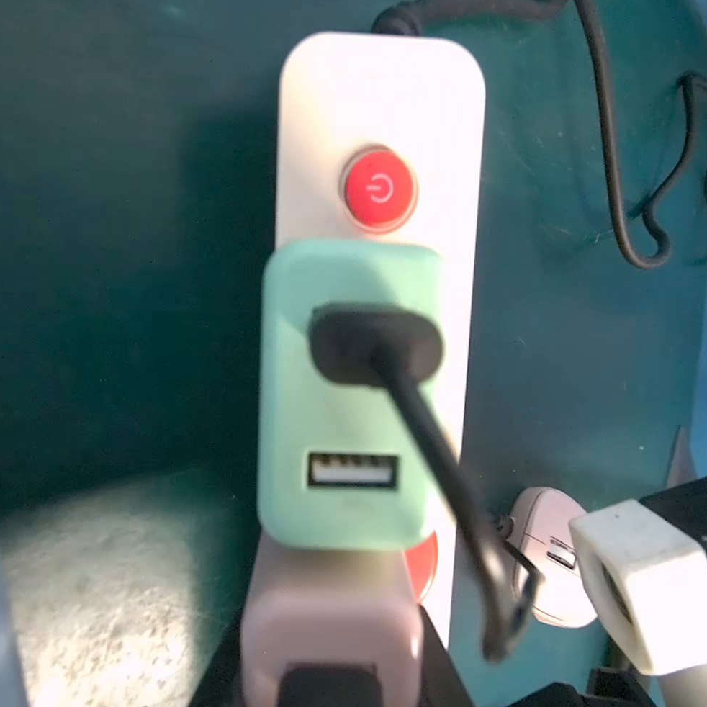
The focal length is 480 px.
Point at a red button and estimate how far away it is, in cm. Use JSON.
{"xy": [380, 190], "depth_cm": 9.4}
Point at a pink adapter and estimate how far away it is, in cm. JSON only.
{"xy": [322, 610], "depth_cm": 7.0}
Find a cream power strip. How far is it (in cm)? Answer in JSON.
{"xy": [383, 96], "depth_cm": 9.5}
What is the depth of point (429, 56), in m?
0.10
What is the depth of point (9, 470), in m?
0.10
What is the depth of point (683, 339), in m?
0.48
